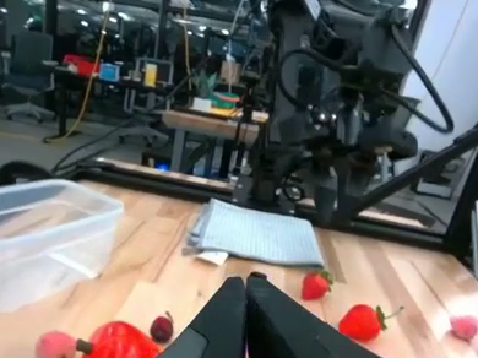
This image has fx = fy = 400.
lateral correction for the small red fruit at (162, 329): left
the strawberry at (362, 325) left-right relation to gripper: right
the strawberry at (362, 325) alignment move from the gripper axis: right 6 in, then down 7 in
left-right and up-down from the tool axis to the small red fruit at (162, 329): left 2 in, then down 7 in
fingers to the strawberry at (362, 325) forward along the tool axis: 10 in
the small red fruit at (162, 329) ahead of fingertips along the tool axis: 9 in
